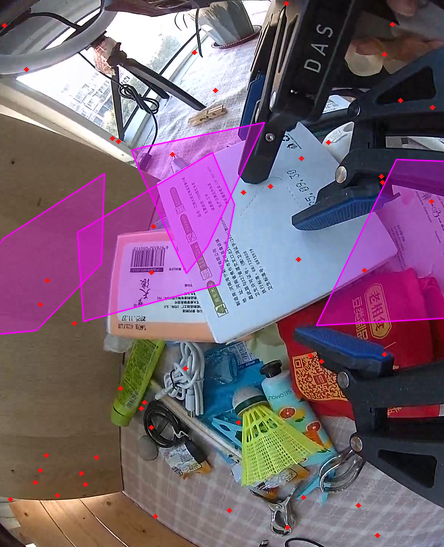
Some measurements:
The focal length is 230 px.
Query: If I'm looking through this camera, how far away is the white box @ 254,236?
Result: 12.7 centimeters
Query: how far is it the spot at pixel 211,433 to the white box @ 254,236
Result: 17.5 centimeters
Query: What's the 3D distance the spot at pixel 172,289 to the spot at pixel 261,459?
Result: 13.2 centimeters
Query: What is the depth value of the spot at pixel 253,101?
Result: 13.3 centimeters
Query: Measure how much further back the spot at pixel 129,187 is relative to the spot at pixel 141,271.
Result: 9.2 centimeters
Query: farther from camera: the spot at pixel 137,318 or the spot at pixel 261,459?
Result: the spot at pixel 137,318
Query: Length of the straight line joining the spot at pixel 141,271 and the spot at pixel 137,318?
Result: 3.6 centimeters
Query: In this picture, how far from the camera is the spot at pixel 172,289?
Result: 16.3 centimeters
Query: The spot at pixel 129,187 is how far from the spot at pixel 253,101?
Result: 18.9 centimeters
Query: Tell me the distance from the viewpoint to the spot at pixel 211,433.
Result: 17.1 centimeters
